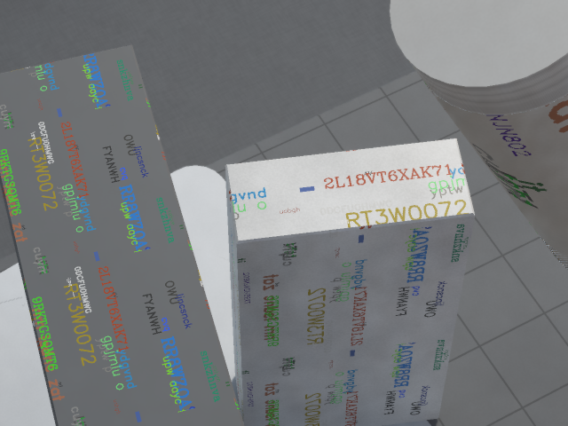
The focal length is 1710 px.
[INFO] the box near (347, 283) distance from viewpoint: 70 cm
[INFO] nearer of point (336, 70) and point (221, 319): Point (221, 319)
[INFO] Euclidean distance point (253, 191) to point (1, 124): 13 cm
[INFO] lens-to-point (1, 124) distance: 58 cm
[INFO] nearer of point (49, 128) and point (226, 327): Point (49, 128)
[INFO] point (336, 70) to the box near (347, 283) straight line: 124 cm
